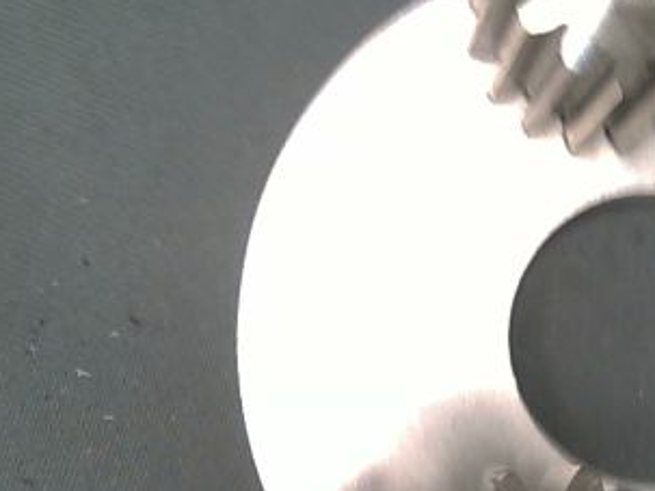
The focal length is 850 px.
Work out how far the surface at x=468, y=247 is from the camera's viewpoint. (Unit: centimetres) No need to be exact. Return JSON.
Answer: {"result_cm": 14}
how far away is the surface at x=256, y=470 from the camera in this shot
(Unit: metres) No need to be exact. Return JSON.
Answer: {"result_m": 0.14}
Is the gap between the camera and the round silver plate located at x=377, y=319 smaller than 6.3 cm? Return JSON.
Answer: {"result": false}
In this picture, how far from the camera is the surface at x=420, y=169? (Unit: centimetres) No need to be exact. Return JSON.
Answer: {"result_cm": 14}
